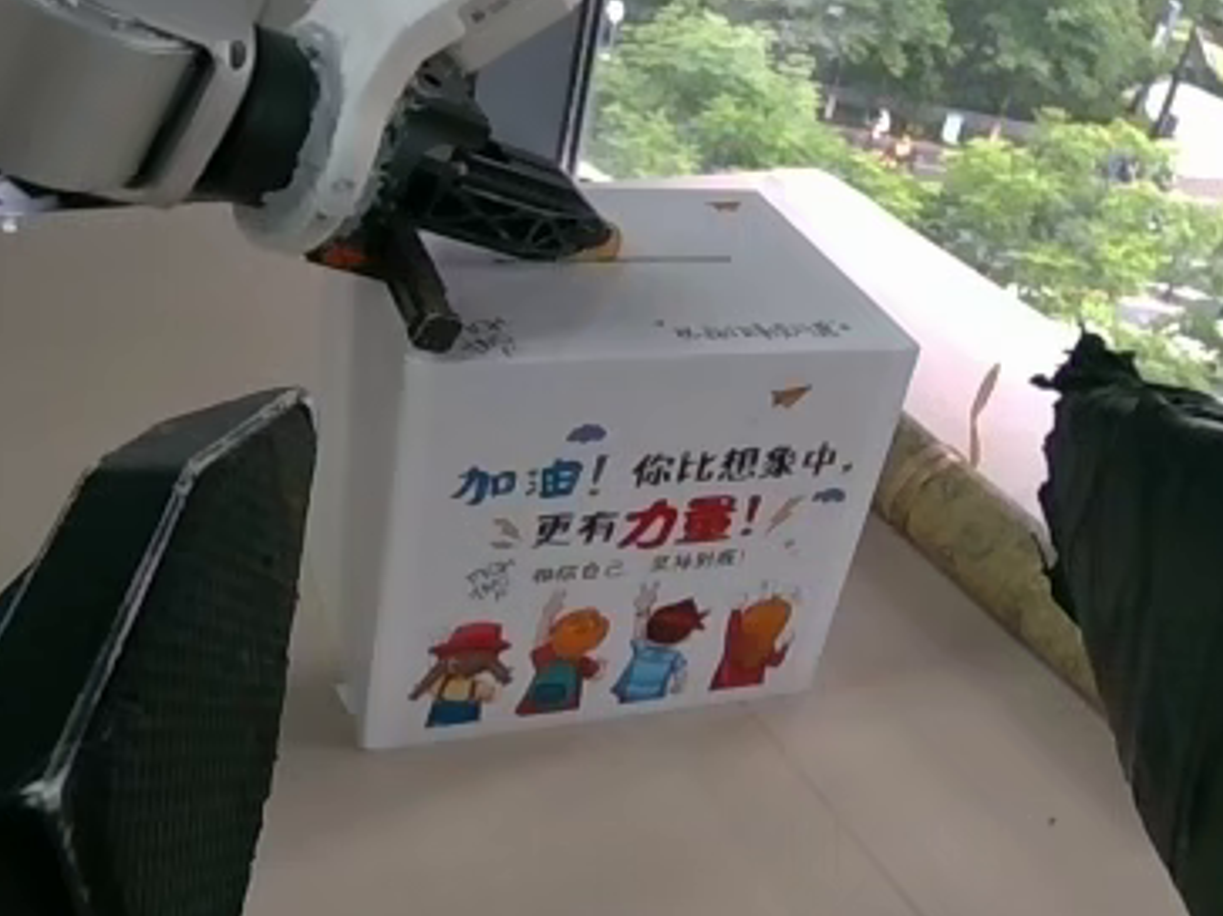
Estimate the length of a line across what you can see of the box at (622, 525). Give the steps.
Actual size ≈ 17.2 cm
Edge pixels: (586, 263), (649, 713)
Size in the image = √((649 − 586)² + (713 − 263)²) = 454 px
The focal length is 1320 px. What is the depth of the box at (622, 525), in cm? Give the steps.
Depth = focal length × actual size / size in the image = 1320 × 17.2 / 454 = 50.0 cm
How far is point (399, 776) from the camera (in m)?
0.436
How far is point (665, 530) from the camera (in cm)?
47.0
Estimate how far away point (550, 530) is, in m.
0.457
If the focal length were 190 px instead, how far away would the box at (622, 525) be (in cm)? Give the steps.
Depth = focal length × actual size / size in the image = 190 × 17.2 / 454 = 7.2 cm
